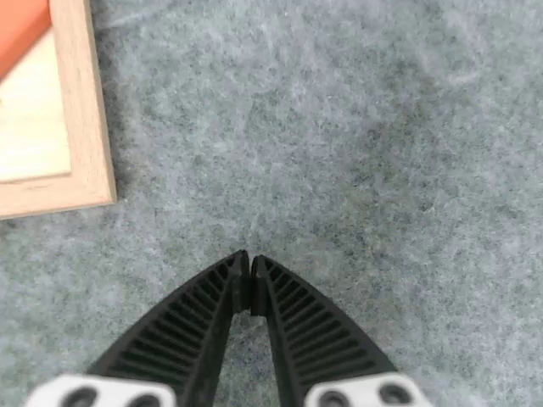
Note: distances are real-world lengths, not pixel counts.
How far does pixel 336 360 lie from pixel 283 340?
13 mm

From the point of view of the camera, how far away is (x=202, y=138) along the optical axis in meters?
0.14

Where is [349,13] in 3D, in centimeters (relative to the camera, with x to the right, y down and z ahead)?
(3.1, -7.2, 15.0)

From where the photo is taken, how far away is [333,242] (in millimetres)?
144

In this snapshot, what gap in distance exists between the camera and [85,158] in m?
0.12

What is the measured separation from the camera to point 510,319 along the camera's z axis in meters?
0.15

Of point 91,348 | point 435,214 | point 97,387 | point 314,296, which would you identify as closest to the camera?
point 97,387

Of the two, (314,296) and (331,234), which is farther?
(331,234)

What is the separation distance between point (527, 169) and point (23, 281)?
0.635 feet

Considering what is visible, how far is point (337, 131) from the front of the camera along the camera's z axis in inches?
5.75

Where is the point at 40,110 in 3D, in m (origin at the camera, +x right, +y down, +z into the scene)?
(-0.074, -0.029, 0.126)

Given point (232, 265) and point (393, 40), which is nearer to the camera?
point (232, 265)

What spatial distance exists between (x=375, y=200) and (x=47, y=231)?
0.379 ft

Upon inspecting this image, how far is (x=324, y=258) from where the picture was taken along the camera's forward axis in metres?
0.14

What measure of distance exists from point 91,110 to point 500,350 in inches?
6.88

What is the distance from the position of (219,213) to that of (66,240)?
0.05 meters

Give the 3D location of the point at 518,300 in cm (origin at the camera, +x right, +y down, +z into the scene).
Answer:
(10.1, 4.1, 15.6)

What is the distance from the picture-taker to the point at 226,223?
137 millimetres

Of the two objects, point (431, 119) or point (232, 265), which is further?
point (431, 119)

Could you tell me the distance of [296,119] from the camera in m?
0.14

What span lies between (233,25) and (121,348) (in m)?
0.11

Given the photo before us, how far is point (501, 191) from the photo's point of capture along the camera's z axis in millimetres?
157

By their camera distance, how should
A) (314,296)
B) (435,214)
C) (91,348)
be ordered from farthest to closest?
(435,214) > (91,348) > (314,296)
